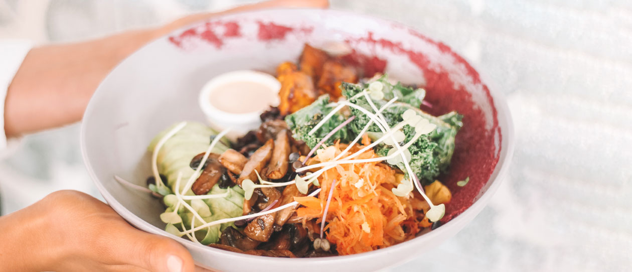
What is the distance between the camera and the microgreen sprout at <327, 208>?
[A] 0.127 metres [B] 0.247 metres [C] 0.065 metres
B
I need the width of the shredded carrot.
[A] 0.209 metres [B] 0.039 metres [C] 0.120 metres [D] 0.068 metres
D
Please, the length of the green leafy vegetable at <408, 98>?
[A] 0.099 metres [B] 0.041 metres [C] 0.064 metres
A
